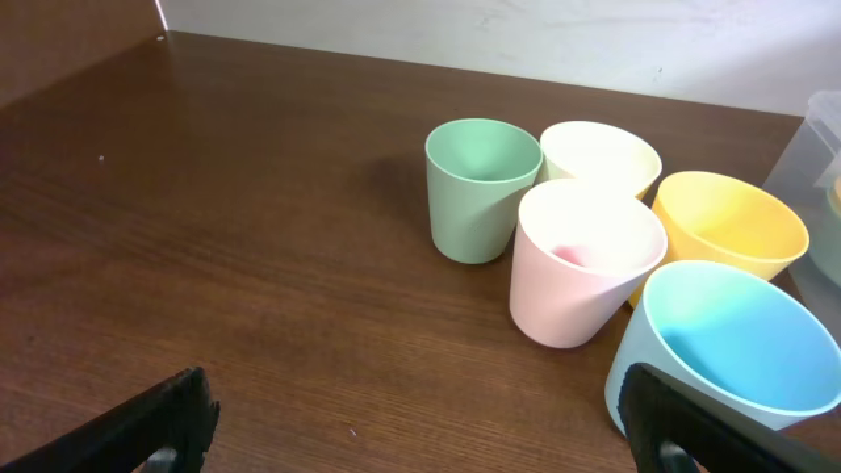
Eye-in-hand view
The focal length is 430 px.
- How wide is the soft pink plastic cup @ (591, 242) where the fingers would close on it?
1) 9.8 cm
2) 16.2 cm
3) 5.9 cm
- 1
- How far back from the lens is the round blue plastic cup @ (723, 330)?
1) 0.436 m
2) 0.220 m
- 2
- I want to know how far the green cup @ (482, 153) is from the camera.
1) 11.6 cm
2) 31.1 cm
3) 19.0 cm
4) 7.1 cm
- 2
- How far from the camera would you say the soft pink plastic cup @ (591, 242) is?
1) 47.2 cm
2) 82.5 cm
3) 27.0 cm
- 3
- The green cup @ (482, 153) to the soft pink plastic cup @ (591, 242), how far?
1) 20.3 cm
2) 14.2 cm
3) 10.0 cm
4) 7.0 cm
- 3
